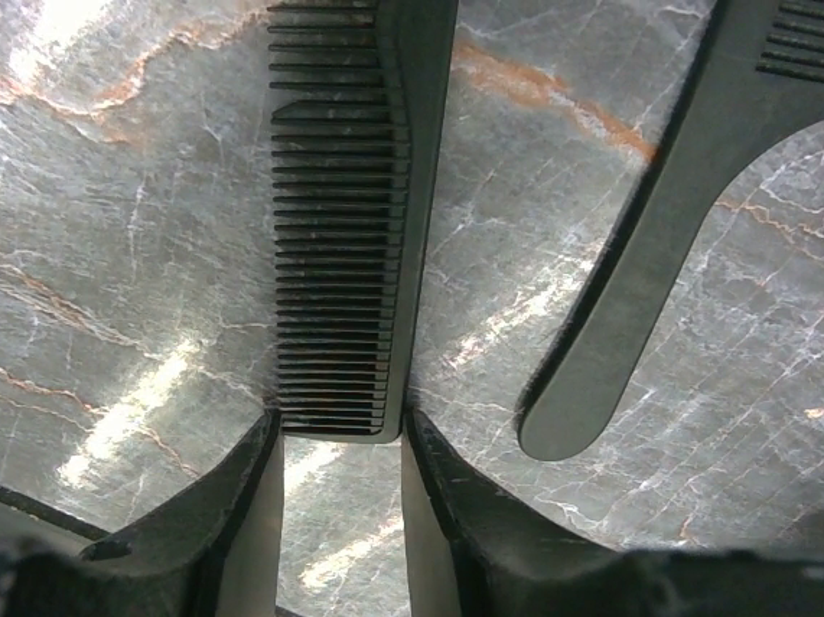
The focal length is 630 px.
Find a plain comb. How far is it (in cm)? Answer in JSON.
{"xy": [361, 51], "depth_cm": 9.6}
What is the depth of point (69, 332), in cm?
12.9
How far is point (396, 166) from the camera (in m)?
0.107
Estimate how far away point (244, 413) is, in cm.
14.6
